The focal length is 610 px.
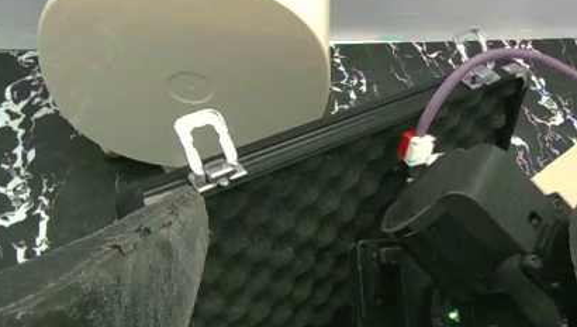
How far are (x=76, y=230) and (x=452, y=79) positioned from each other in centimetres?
36.6

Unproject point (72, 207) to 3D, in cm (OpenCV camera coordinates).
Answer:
(-19.0, 3.9, 59.2)

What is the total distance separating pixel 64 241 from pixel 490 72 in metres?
0.392

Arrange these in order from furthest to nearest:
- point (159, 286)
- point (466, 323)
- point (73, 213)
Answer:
point (73, 213) → point (466, 323) → point (159, 286)

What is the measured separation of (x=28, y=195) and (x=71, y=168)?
0.140 ft

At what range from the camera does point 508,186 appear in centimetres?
26.8

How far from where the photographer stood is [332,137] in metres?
0.363

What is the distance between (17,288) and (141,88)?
44.2 cm

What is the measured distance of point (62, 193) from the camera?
60.1 cm

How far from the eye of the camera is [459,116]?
0.429 m

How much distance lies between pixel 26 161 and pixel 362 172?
1.168 feet

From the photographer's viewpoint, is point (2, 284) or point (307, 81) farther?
point (307, 81)

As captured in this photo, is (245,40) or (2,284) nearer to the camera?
(2,284)

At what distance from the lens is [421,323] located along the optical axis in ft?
1.179

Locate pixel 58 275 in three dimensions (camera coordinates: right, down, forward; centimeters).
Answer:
(-3.3, 1.6, 9.8)

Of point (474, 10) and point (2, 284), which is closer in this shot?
point (2, 284)

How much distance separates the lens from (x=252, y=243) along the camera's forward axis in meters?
0.398

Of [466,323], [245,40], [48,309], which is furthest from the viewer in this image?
[245,40]

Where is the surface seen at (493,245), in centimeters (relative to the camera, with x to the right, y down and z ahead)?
(9.2, 3.7, 26.5)

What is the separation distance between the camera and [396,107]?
38.5 cm

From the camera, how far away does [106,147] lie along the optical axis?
58.9cm

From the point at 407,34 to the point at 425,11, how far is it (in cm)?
4.0

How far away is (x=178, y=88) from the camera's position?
519mm
